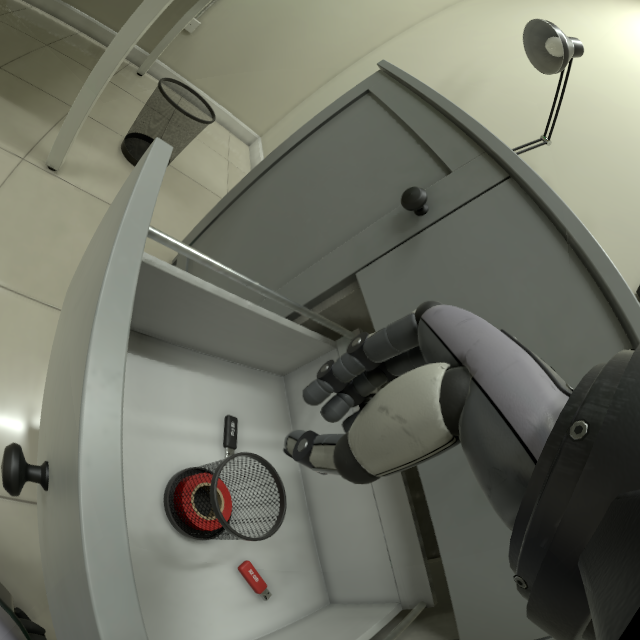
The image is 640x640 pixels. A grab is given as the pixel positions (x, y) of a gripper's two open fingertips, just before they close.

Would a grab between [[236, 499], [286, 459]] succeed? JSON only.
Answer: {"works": false, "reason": "blocked"}

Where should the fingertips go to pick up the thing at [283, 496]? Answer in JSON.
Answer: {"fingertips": [[223, 454], [243, 544]]}

